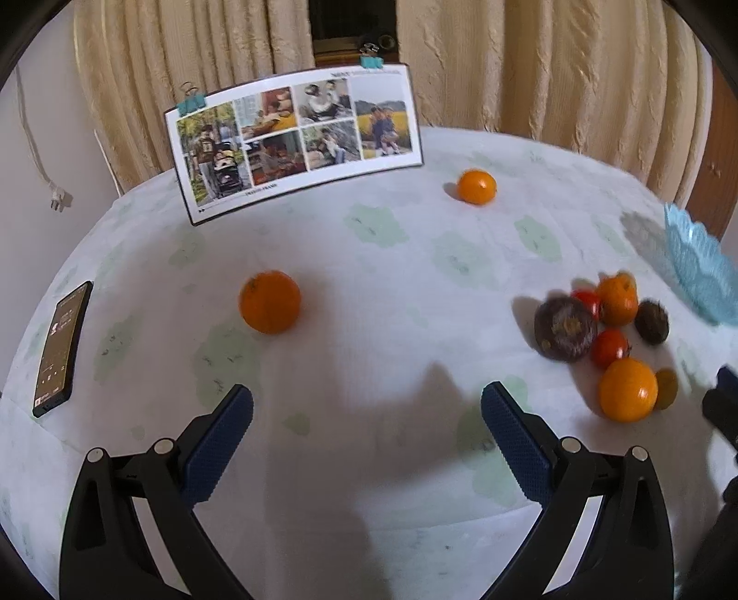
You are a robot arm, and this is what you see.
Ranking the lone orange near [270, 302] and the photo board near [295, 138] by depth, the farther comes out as the photo board.
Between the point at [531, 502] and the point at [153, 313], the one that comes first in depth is the point at [531, 502].
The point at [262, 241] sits 23 centimetres from the camera.
